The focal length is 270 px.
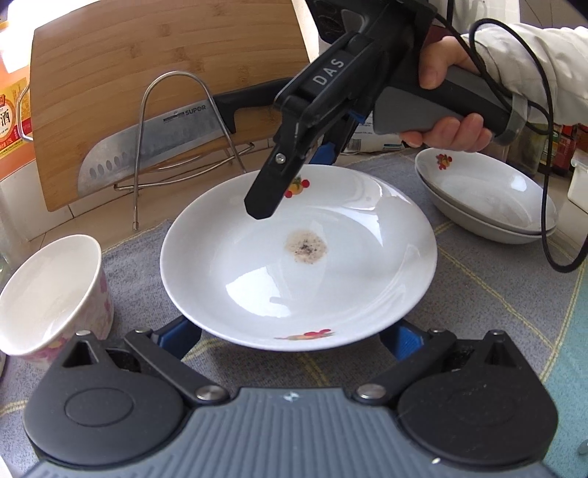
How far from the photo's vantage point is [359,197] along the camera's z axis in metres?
0.212

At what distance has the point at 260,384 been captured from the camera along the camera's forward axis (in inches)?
5.46

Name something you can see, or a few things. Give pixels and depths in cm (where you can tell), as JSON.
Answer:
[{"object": "bamboo board", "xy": [165, 55], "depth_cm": 22.7}, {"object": "knife", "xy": [147, 147], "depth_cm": 24.4}, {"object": "grey mat", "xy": [459, 265], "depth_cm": 19.7}, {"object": "dirty plate", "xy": [297, 257], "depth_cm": 19.1}, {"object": "floral bowl", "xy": [52, 294]}, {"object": "wire rack", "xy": [176, 121]}]

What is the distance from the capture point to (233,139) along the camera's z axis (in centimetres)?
28.8

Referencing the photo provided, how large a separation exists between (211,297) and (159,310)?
0.196 feet

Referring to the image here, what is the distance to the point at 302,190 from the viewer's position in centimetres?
23.0

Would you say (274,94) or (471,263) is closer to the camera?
(471,263)

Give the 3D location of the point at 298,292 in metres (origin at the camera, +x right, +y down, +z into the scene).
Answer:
(0.004, 0.028, 0.168)

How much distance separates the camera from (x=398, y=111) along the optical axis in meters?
0.159

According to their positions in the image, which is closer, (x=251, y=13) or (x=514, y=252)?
(x=514, y=252)

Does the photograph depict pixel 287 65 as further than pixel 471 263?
Yes

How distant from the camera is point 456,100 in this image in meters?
0.141

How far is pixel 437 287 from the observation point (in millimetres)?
181

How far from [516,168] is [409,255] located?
1.289 feet

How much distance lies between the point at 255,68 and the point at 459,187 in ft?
0.950

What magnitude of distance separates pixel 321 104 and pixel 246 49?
23.8cm

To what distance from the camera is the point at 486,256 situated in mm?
201

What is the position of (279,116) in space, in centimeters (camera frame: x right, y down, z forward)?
(-1.6, -15.5, 30.2)
